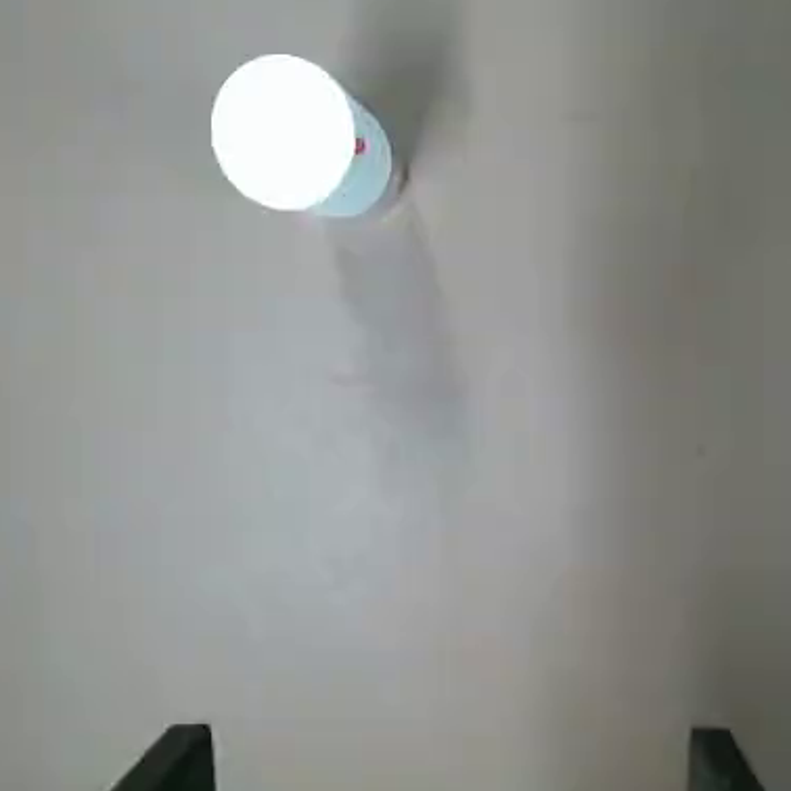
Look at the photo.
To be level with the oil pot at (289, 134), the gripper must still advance 195 millimetres.
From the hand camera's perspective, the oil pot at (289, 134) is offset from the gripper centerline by 166 millimetres up.
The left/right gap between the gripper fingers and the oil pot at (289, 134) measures 81 millimetres left.
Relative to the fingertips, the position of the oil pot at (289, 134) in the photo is higher.
